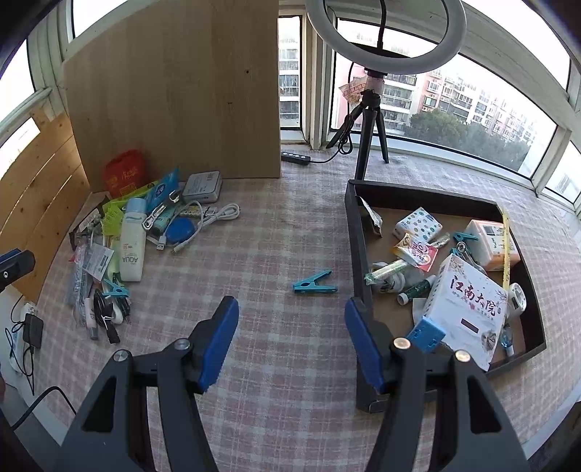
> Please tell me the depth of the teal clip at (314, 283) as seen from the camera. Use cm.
Roughly 27.7 centimetres from the viewpoint.
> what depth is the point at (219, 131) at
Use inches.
Looks like 13.9 inches.
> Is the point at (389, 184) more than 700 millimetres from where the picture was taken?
No.
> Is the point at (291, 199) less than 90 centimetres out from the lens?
Yes.
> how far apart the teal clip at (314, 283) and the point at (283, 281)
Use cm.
It comes to 4.2 centimetres.
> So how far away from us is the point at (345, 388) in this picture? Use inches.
8.2 inches from the camera.
